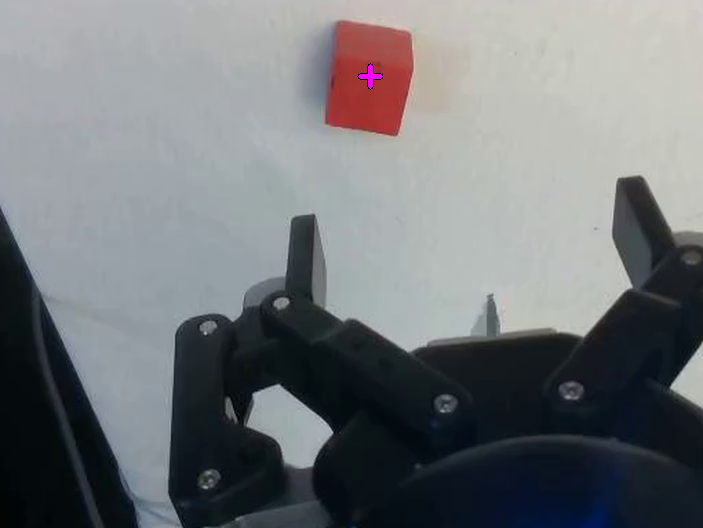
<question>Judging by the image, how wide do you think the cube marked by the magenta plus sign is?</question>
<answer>5 cm.</answer>
